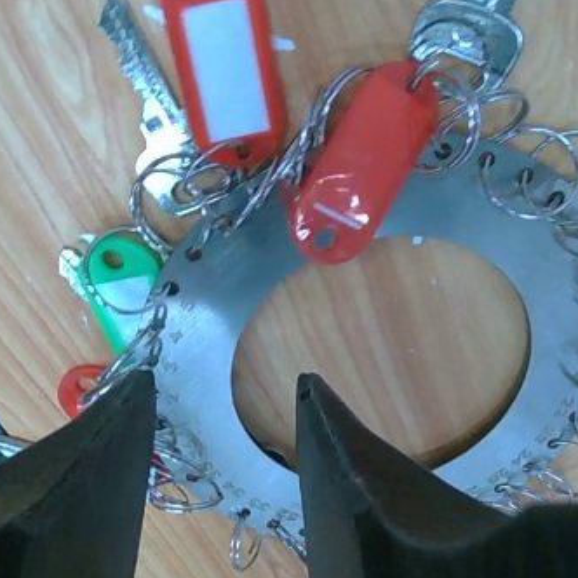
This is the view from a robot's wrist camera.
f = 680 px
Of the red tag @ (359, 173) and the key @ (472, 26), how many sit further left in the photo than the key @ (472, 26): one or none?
one

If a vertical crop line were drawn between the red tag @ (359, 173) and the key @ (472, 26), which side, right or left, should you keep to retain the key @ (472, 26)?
right

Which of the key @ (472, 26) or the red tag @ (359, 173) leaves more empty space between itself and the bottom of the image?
the key

